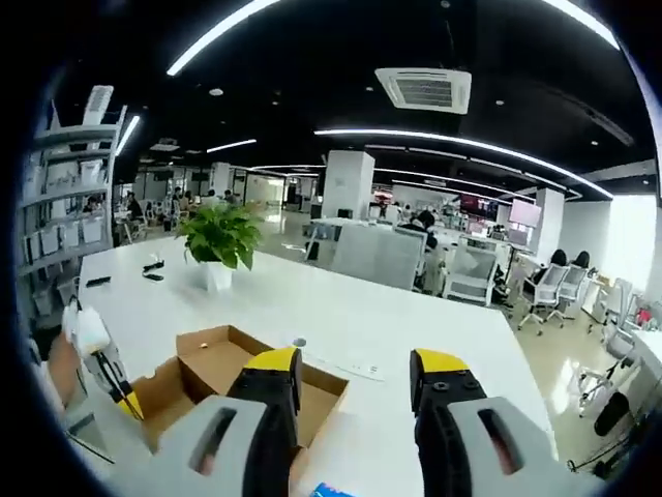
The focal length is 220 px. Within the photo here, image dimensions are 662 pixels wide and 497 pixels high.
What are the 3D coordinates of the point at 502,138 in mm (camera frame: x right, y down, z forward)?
(2573, -1922, 2607)

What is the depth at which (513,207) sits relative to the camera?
8.221 feet

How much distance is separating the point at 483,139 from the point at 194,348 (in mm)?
4326

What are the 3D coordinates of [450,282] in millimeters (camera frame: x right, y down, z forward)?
(976, 285, 1929)

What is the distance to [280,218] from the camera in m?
5.045

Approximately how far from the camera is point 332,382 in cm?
34.9

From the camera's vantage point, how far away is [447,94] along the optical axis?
172.1cm

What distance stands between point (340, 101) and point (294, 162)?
8.897ft

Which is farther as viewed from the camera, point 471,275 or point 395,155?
point 395,155

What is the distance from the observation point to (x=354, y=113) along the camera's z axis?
3049 mm

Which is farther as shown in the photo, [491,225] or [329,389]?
[491,225]

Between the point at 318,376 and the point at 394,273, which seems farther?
the point at 394,273

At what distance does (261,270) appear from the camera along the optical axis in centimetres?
103.3

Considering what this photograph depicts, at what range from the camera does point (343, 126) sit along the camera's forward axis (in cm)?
365.9

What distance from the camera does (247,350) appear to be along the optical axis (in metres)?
0.406

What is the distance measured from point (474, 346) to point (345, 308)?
0.479m

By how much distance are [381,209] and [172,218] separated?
5.486 metres

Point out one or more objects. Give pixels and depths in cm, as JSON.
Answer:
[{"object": "shoe box", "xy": [217, 368], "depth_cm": 31.0}, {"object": "counter", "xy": [310, 300], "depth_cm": 80.6}, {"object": "potted green plant", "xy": [219, 240], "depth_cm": 67.5}]
